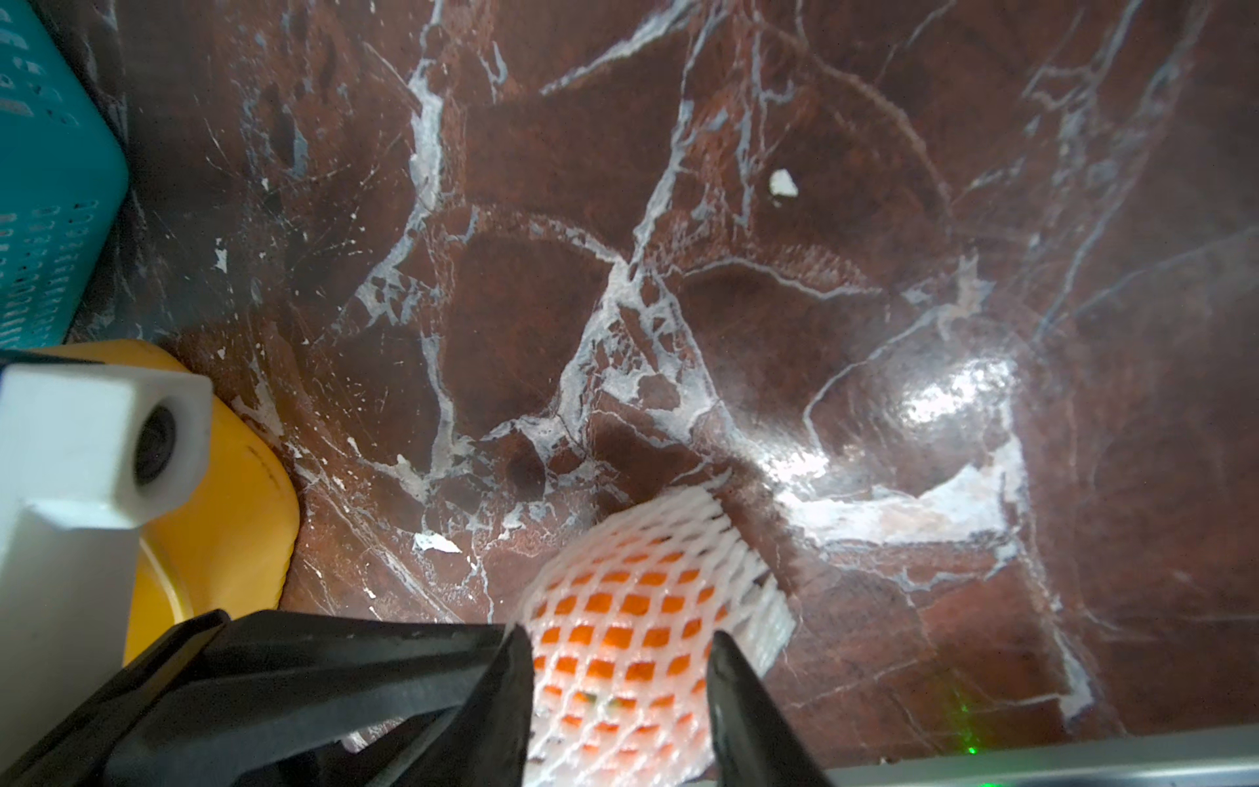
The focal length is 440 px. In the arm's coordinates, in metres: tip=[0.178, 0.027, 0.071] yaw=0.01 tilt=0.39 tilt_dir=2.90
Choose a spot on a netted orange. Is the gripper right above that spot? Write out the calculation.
Netted orange: pixel (614, 607)
Going straight down, the gripper lands at: (685, 494)
Error right in the picture ≈ -0.010 m
Error up in the picture ≈ -0.016 m
Picture right, in the arm's axes = (cos(yaw), sin(yaw)) = (cos(0.01), sin(0.01)) = (1.000, 0.010)
Picture up, in the arm's axes = (-sin(yaw), cos(yaw)) = (-0.010, 1.000)
Move = error right · picture right + error up · picture up = -0.010 · (1.000, 0.010) + (-0.016) · (-0.010, 1.000) = (-0.010, -0.016) m
Target = tip + move = (0.178, 0.027) + (-0.010, -0.016) = (0.168, 0.011) m
Distance to move = √((-0.010)² + (-0.016)²) = 0.019 m
Lined up (within 0.02 m)? 0.019 < 0.02, so yes
